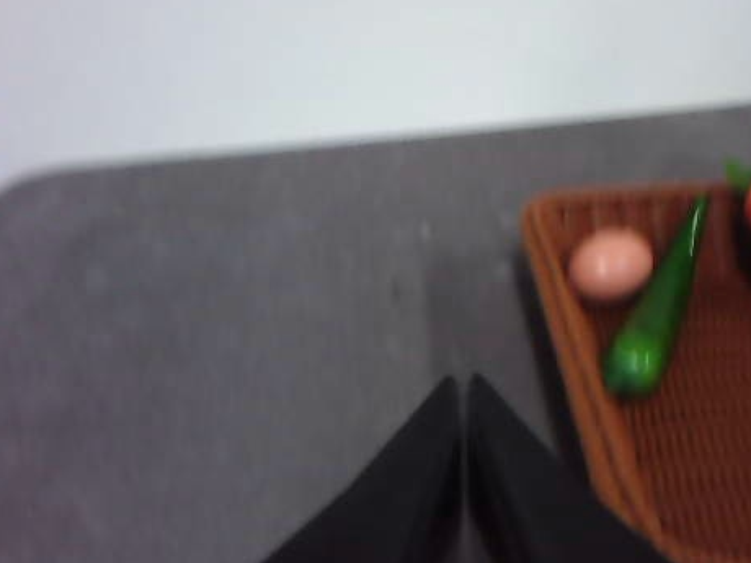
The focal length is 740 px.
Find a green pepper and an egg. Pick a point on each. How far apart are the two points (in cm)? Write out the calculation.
Green pepper: at (635, 363), depth ≈ 37.4 cm
Egg: at (609, 266), depth ≈ 44.7 cm
Offset across the image ≈ 4.4 cm
Depth offset = 44.7 - 37.4 = 7.3 cm
Total distance = √(offset across the image² + depth offset²) = √(4.4² + 7.3²) = 8.5 cm
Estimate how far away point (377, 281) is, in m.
0.525
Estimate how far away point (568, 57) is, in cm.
75.3
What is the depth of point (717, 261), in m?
0.495
